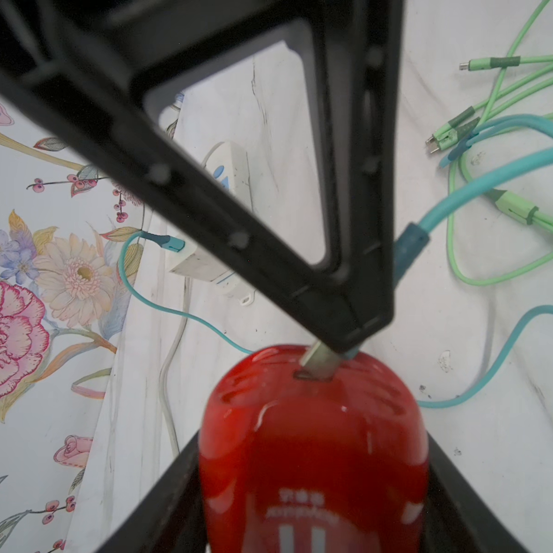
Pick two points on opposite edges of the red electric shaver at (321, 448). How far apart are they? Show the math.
Real size ≈ 5.1 cm
Edge pixels: (200, 448), (428, 448)
Apparent size = 428 - 200 = 228 px
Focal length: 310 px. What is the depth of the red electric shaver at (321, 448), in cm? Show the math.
Distance = focal length · real size / apparent size = 310 · 5.1 / 228 = 6.9 cm
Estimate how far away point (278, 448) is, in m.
0.064
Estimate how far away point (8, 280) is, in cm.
44.7
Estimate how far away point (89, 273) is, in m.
0.521
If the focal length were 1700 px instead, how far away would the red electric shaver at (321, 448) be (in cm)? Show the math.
Distance = focal length · real size / apparent size = 1700 · 5.1 / 228 = 38.0 cm
